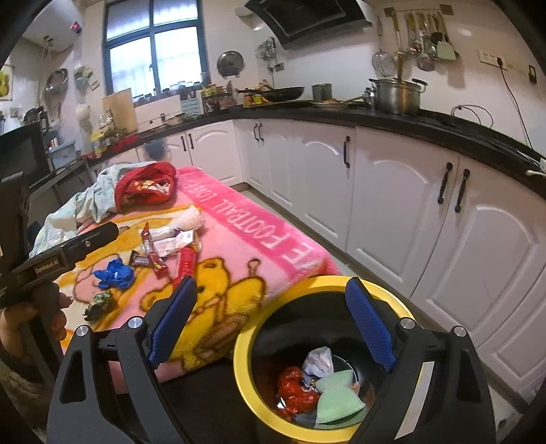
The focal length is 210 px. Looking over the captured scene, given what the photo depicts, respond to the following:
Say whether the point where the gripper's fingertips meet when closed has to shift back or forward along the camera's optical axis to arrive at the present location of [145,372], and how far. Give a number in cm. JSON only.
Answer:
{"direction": "back", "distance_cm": 8.1}

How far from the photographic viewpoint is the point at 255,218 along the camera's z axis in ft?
1.463

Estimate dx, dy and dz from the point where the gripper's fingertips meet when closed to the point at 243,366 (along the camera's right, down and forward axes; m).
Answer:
(-0.038, 0.152, 0.100)

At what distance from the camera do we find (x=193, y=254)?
1.101 ft

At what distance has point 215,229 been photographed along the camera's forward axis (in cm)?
42.6

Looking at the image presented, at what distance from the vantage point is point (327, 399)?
27.0 cm

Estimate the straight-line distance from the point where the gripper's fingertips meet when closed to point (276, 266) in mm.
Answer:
193

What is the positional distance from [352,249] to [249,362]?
79.2 cm

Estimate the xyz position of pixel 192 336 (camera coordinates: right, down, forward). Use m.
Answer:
(-0.103, 0.145, 0.231)

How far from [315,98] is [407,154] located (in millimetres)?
848

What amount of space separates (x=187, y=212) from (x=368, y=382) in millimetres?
533

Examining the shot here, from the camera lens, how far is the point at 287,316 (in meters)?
0.344

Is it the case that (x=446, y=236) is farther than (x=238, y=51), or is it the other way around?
(x=238, y=51)

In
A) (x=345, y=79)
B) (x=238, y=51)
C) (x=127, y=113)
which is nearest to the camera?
(x=345, y=79)

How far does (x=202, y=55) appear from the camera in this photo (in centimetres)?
162.5

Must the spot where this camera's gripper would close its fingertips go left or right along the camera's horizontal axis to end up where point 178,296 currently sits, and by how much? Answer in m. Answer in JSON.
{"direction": "left", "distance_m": 0.048}

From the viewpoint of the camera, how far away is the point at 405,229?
2.021 feet

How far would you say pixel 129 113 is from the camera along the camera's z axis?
1469 millimetres

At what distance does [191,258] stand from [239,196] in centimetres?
26.4

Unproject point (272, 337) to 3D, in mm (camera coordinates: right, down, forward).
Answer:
(3, 203, 339)

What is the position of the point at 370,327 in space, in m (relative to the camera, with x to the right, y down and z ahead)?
(0.047, 0.049, 0.083)

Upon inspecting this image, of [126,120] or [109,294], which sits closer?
[109,294]

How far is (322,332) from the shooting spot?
402 millimetres

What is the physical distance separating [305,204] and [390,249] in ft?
1.806

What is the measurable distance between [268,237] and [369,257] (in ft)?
2.060

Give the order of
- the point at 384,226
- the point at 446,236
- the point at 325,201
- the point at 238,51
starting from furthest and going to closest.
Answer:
1. the point at 238,51
2. the point at 325,201
3. the point at 384,226
4. the point at 446,236

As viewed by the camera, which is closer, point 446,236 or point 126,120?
point 446,236
